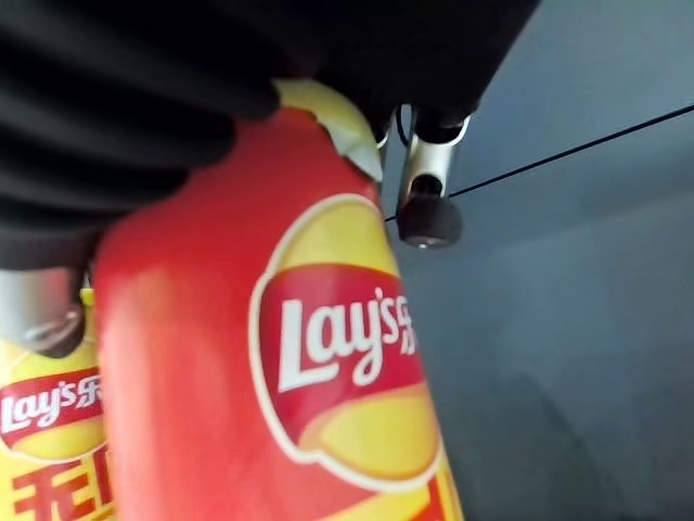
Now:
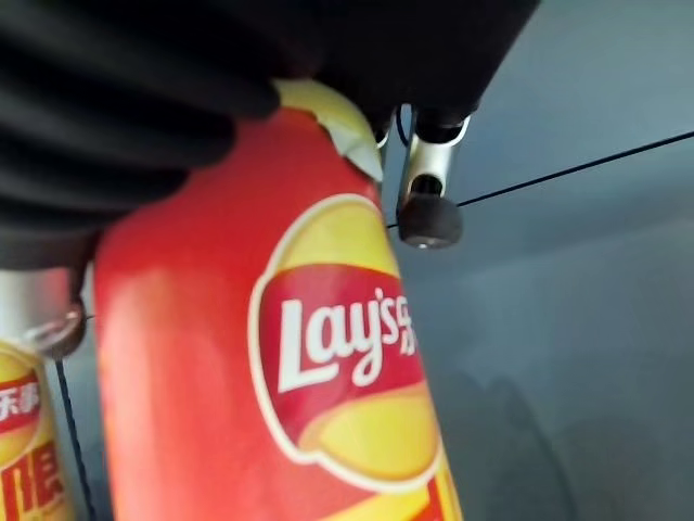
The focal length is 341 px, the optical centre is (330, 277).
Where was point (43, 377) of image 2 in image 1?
hidden
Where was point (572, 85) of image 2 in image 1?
[629, 41]
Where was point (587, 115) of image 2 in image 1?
[647, 71]
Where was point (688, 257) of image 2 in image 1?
out of view
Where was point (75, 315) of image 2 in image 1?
on the gripper
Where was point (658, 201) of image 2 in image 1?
out of view
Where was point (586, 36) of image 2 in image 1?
out of view
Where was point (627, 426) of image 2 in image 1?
out of view
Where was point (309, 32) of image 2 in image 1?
on the gripper
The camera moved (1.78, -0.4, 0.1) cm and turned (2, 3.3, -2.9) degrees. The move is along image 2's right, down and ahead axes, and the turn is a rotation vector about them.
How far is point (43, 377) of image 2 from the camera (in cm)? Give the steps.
Same point in image 1: hidden, so can't triangulate
Estimated depth ≈ 15.6 cm
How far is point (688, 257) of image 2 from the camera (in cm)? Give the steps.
Same point in image 1: out of view, so can't triangulate
Estimated depth ≈ 14.7 cm
